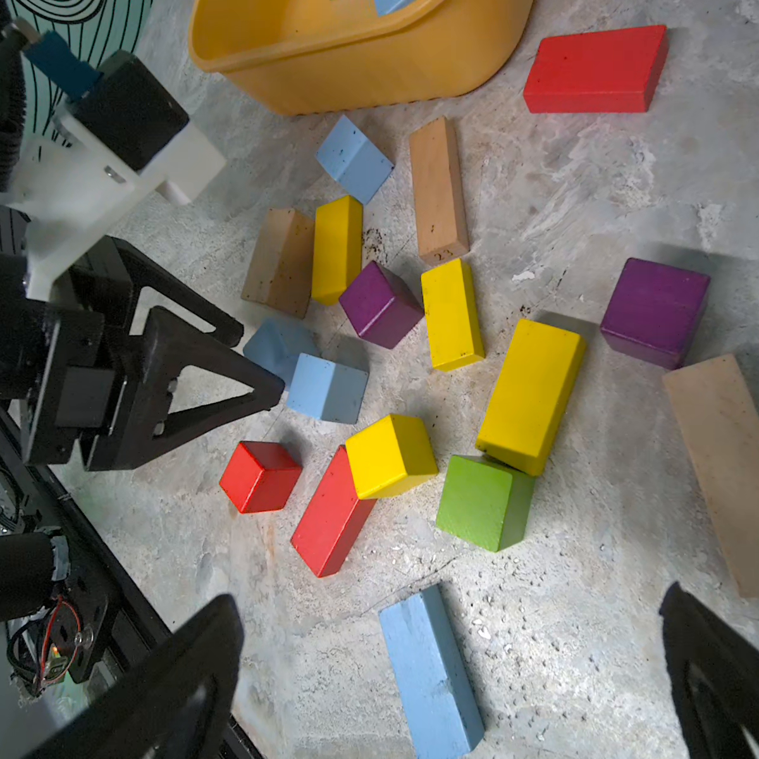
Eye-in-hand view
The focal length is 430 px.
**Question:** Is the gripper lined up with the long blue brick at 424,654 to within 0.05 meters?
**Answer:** no

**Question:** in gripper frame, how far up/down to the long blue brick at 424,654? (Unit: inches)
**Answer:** down 4.1 inches

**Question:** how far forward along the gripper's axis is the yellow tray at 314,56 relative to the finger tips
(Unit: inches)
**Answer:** roughly 9.2 inches

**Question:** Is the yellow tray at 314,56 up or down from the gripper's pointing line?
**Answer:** up

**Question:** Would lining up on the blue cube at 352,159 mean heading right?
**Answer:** no

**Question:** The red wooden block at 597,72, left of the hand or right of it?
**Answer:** right

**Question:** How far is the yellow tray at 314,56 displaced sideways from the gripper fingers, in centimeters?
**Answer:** left 7.5 centimeters

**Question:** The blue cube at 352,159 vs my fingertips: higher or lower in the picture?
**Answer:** higher

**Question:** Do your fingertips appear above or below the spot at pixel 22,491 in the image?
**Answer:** below

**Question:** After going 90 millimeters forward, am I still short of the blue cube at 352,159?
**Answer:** yes

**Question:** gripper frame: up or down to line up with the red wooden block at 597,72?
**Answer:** up

